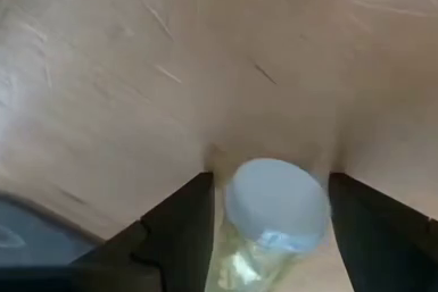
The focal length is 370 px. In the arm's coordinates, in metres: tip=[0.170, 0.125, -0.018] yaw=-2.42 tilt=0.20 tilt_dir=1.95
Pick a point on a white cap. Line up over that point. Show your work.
White cap: at (273, 214)
Going straight down, the gripper lands at: (278, 189)
Offset right in the image ≈ -0.002 m
Offset up in the image ≈ 0.003 m
Image right, in the arm's axes = (cos(yaw), sin(yaw)) = (cos(-2.42), sin(-2.42)) = (-0.751, -0.661)
Image up, in the arm's axes = (-sin(yaw), cos(yaw)) = (0.661, -0.751)
Move = offset right · image right + offset up · image up = -0.002 · (-0.751, -0.661) + 0.003 · (0.661, -0.751) = (0.003, -0.001) m
Target = tip + move = (0.170, 0.125) + (0.003, -0.001) = (0.173, 0.124) m
Length of the move = √(0.003² + (-0.001)²) = 0.003 m
Already lined up (within 0.02 m)? 0.003 < 0.02, so yes
